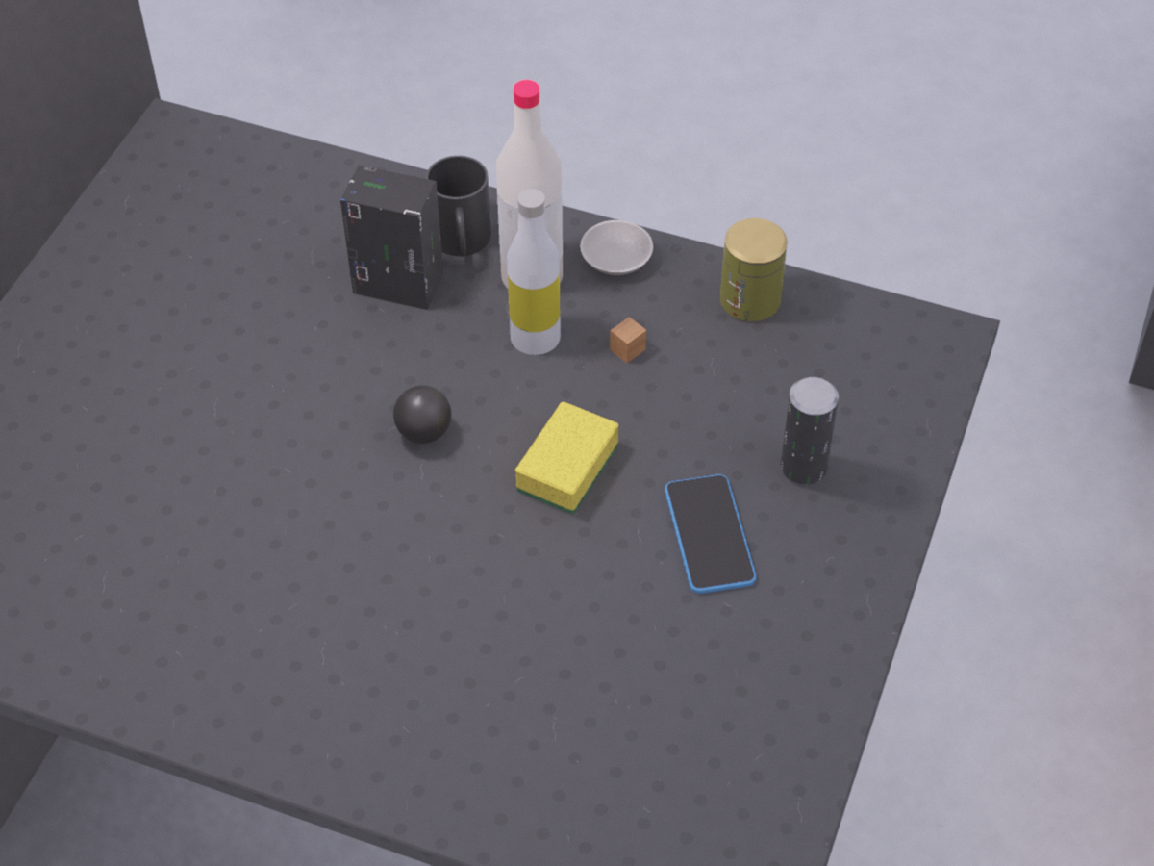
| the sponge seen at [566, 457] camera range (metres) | 2.18 |
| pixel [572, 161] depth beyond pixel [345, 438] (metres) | 1.39 |
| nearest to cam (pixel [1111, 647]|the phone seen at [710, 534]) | phone seen at [710, 534] |
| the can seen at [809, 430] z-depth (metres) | 2.12 |
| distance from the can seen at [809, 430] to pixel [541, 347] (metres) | 0.37 |
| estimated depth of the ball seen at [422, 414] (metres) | 2.19 |
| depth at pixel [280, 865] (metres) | 2.74 |
